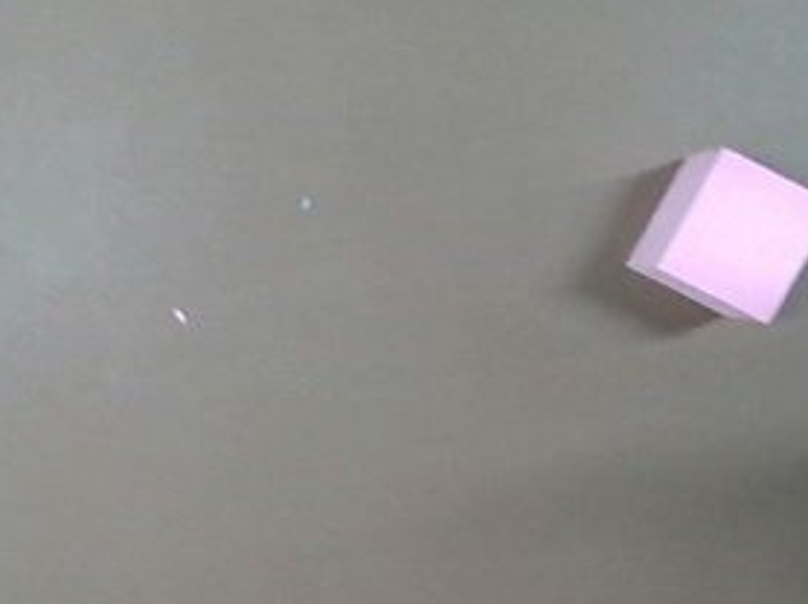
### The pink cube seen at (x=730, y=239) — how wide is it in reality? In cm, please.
I'd put it at 7.2 centimeters.

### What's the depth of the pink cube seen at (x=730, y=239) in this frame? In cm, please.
Close to 52.4 centimeters.

